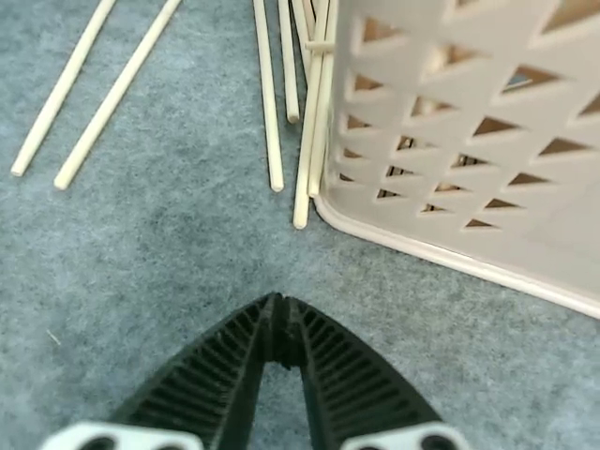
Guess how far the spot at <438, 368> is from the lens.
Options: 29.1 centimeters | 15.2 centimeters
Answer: 15.2 centimeters
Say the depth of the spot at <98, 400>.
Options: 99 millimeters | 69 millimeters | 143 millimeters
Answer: 143 millimeters
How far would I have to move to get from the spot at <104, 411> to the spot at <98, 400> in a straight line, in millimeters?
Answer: 4 millimeters.
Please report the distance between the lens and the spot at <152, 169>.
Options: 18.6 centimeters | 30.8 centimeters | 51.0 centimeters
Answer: 18.6 centimeters
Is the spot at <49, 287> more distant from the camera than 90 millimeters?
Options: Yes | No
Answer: Yes
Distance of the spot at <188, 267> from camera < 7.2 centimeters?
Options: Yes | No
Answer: No
